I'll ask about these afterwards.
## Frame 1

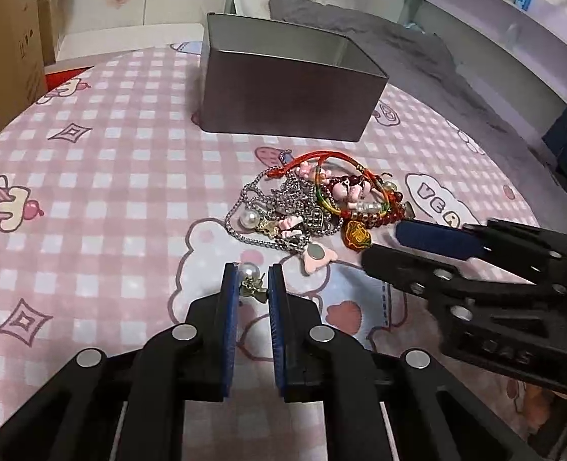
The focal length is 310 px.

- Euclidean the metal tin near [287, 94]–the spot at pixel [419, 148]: 6.5 in.
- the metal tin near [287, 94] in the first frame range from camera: 8.3 in.
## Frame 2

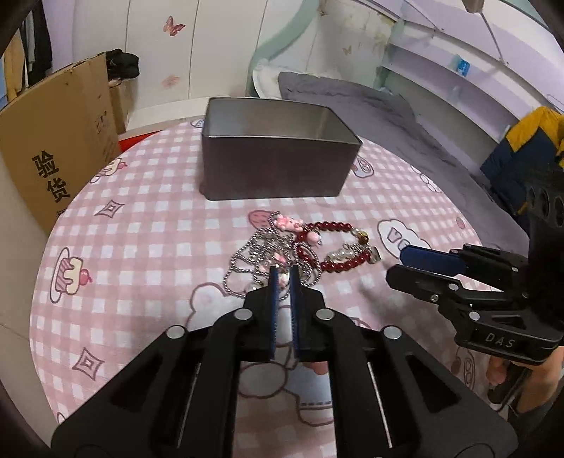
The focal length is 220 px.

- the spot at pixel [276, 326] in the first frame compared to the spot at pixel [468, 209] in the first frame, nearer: The spot at pixel [276, 326] in the first frame.
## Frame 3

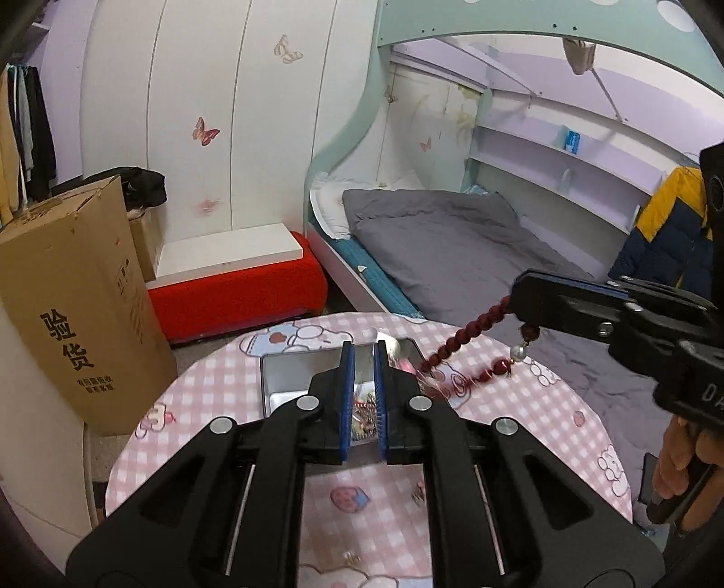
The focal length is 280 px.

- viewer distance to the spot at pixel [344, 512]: 6.6 in.
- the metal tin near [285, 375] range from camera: 9.5 in.
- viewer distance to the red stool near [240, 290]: 40.6 in.
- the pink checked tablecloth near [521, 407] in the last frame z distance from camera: 10.6 in.
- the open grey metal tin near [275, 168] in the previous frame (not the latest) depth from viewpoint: 7.3 in.
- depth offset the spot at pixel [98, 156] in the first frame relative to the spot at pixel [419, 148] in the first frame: -4.7 in.
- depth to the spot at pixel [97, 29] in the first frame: 36.9 in.
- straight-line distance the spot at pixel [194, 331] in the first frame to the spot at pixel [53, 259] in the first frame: 4.2 in.
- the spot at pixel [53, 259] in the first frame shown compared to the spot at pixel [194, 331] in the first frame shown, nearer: The spot at pixel [194, 331] in the first frame shown.
